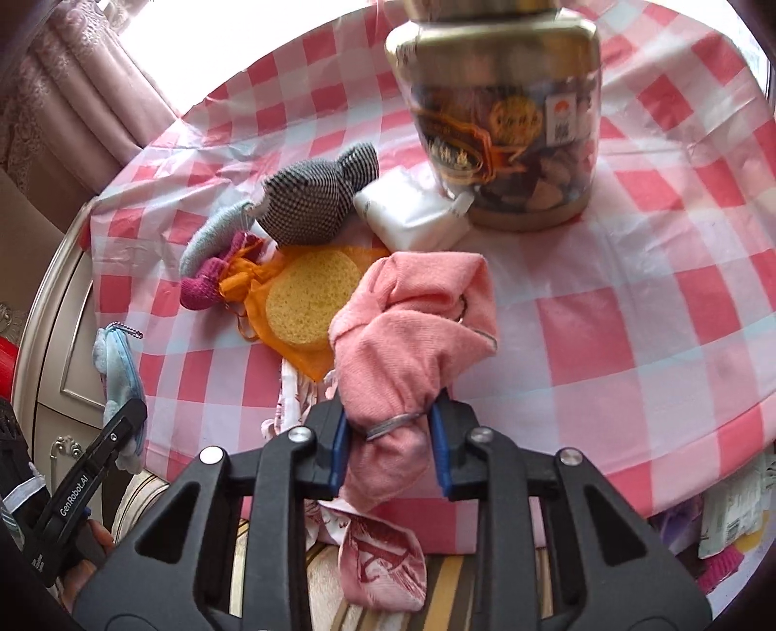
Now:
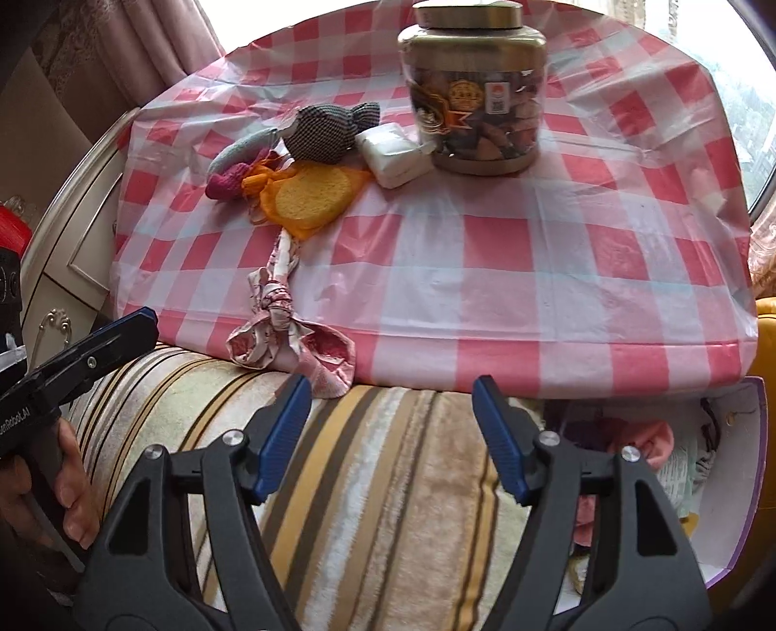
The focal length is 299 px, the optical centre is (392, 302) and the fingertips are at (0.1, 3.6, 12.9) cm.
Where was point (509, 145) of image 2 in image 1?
[568, 180]
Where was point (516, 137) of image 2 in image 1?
[578, 168]
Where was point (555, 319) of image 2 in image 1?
[666, 425]
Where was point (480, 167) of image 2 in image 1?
[538, 220]
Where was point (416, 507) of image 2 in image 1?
out of view
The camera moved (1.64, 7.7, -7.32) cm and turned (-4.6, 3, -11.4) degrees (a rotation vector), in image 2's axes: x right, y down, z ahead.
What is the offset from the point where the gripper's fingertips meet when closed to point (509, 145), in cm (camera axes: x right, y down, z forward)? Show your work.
In image 1: (568, 180)
Lens distortion: too large to triangulate
Depth: about 23.4 cm
Right of the camera: about 10.8 cm
Down from the camera: about -14.5 cm
From the fingertips = (right, down, depth) - fingertips = (10.8, -14.5, 23.4) - (0.1, 3.6, 12.9) = (10.7, -18.1, 10.5) cm
Is that point where the fingertips would close? no
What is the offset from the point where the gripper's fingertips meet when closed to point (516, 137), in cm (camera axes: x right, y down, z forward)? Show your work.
In image 1: (578, 168)
Lens distortion: too large to triangulate
Depth: about 22.6 cm
Right of the camera: about 11.3 cm
Down from the camera: about -15.1 cm
From the fingertips = (right, down, depth) - fingertips = (11.3, -15.1, 22.6) - (0.1, 3.6, 12.9) = (11.2, -18.7, 9.7) cm
Is that point where the fingertips would close? no
